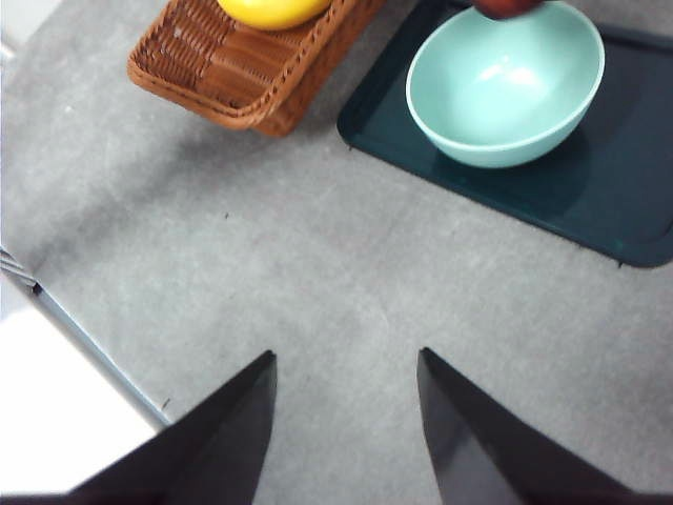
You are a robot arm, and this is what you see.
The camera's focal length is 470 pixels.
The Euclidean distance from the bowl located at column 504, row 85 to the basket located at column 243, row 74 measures 10 inches.
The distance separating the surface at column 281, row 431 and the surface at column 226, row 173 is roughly 9 inches.
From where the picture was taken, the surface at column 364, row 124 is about 16 inches away.
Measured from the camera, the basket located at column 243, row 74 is 18 inches away.
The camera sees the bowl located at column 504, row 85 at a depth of 14 inches.
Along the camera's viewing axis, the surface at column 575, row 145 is 13 inches out.
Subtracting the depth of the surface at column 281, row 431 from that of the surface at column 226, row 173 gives 4 inches.
